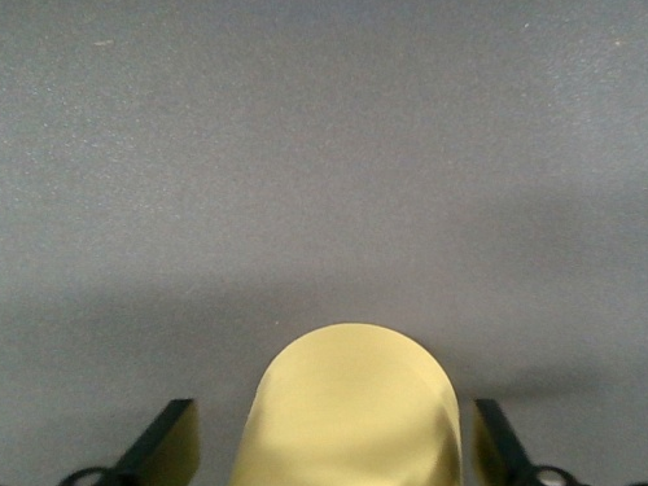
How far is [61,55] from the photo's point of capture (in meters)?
0.180

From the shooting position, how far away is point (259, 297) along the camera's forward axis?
0.183 metres

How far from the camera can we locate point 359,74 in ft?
0.562

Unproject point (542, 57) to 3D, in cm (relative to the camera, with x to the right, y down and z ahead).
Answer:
(7.4, -6.3, 16.5)

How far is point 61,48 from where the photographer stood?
18.0cm

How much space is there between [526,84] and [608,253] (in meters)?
0.066

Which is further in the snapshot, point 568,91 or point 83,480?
point 568,91

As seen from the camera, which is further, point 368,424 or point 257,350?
point 257,350

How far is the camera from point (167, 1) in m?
0.175

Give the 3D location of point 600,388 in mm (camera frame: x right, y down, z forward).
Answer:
(101, 53, 176)

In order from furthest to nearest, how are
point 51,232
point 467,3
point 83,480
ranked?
point 51,232 > point 467,3 > point 83,480

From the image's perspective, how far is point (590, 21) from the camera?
0.534ft

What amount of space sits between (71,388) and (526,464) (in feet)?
0.534

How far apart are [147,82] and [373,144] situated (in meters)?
0.082

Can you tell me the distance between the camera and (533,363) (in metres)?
0.177

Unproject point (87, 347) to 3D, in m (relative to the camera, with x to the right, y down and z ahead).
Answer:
(-0.087, 0.039, 0.191)

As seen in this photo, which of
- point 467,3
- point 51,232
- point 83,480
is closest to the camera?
point 83,480

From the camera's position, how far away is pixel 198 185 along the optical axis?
181mm

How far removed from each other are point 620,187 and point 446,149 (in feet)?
0.204

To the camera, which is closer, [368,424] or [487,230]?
[368,424]

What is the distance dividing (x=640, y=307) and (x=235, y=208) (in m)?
0.149

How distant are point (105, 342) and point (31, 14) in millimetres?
118

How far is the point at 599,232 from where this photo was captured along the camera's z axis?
0.170 meters
